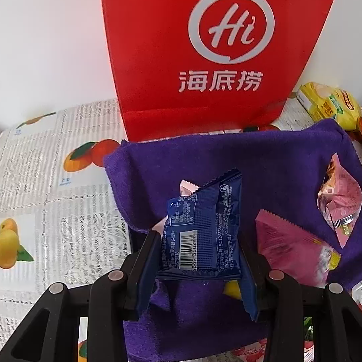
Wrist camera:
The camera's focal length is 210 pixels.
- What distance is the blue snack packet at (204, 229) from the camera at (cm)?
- About 10.5 centimetres
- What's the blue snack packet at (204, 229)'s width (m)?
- About 0.042 metres
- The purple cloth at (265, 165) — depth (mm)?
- About 250 millimetres
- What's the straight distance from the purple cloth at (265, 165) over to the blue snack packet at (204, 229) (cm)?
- About 17.4 centimetres
